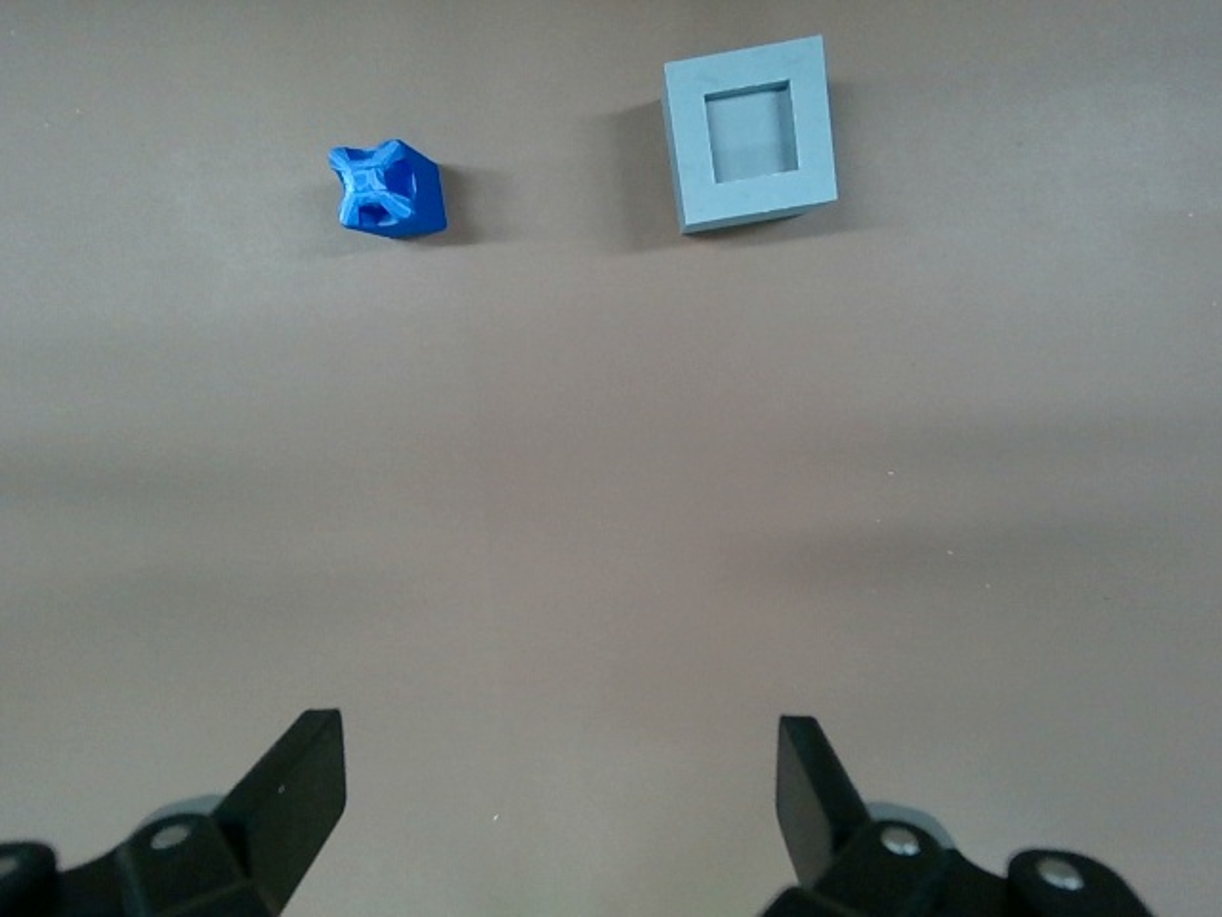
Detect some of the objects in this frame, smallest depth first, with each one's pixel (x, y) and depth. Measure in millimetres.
- light blue square box: [749, 130]; 432 mm
- blue plastic object: [392, 190]; 435 mm

